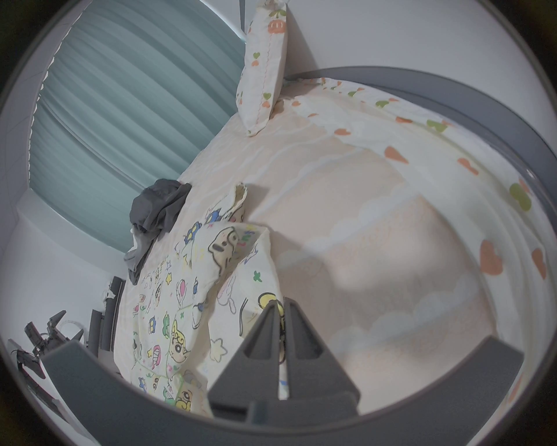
Question: What's the range from the camera to the spot at pixel (192, 131)? Report lengths in cm.
Answer: 110.2

Question: How much distance separates the camera from the spot at pixel (367, 210)? Report lengths in cm.
Answer: 10.2

Question: How far are the spot at pixel (314, 149) and the spot at pixel (192, 131) from each other? Report lengths in cm.
Answer: 142.7

Question: Estimate the camera's range to the spot at pixel (321, 228). Report lengths in cm.
Answer: 11.9

